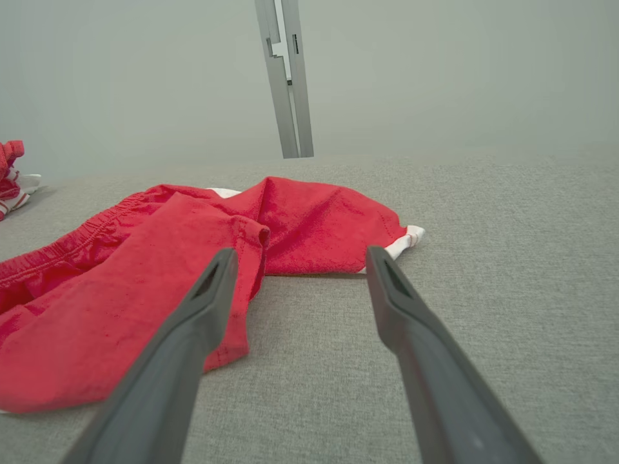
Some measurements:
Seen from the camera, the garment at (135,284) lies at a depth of eight inches.
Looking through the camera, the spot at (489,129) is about twenty-six inches away.
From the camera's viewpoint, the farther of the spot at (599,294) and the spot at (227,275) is the spot at (599,294).
